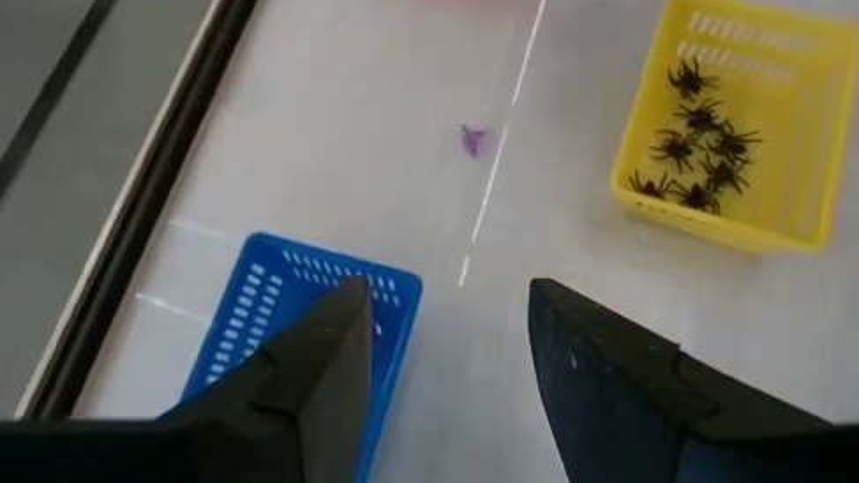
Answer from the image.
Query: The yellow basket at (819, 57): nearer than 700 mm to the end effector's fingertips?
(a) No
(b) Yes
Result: (b) Yes
